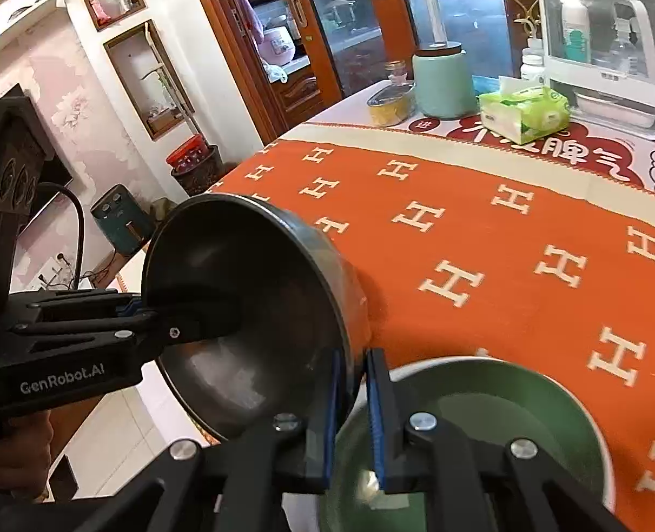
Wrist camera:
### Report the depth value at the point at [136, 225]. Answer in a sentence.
Along the camera's viewing axis, the point at [136, 225] is 137.0 centimetres out.

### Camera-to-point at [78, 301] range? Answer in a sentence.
The camera's distance to the point at [78, 301] comes out to 13.9 centimetres.

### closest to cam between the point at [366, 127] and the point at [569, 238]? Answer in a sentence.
In the comparison between the point at [366, 127] and the point at [569, 238], the closer to the camera is the point at [569, 238].

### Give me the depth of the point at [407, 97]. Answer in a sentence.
The point at [407, 97] lies at roughly 56.1 centimetres from the camera.

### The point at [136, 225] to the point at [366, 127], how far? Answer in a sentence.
The Euclidean distance from the point at [136, 225] to the point at [366, 127] measures 125.4 centimetres.

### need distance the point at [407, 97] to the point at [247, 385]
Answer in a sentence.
Measured point to point, the point at [407, 97] and the point at [247, 385] are 58.8 centimetres apart.

